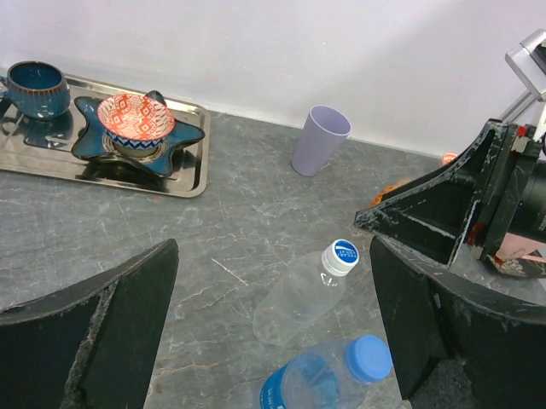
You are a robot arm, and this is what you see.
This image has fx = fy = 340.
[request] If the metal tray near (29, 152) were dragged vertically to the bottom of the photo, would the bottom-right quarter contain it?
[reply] No
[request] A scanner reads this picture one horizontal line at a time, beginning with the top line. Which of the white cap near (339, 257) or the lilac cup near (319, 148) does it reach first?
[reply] The lilac cup
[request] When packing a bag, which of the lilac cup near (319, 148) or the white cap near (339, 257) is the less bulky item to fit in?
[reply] The white cap
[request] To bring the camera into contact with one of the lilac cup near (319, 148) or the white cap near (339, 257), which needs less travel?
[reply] The white cap
